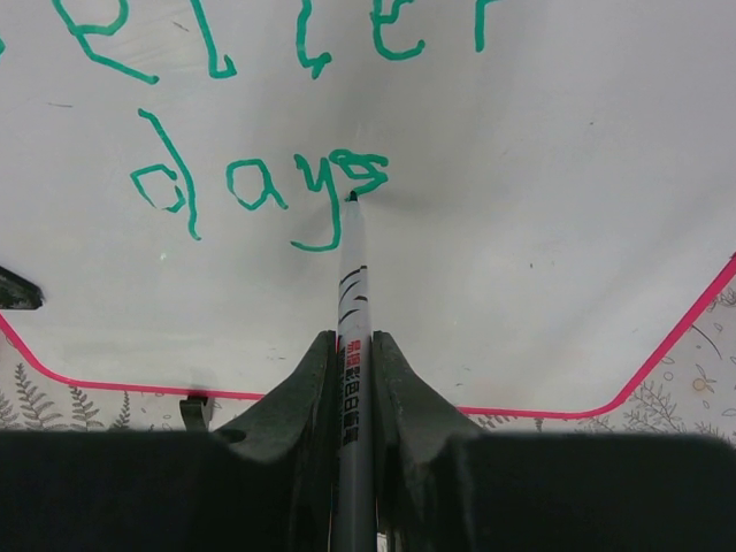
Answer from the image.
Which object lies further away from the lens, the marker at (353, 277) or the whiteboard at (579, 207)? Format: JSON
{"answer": "whiteboard"}
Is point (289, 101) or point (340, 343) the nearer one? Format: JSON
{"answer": "point (340, 343)"}
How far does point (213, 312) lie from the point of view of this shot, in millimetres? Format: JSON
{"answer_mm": 246}
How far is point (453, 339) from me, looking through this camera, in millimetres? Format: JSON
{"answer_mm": 255}
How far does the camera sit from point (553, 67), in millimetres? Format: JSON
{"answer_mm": 153}
